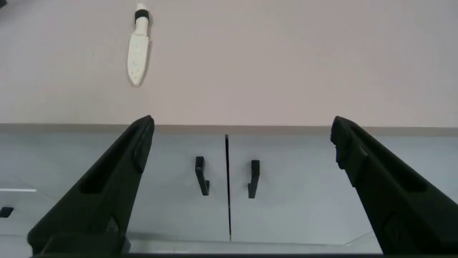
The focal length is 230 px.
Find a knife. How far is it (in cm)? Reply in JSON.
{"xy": [138, 49], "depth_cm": 33.9}
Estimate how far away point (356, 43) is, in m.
0.347
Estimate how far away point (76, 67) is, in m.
0.326
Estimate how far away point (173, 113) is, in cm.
27.5
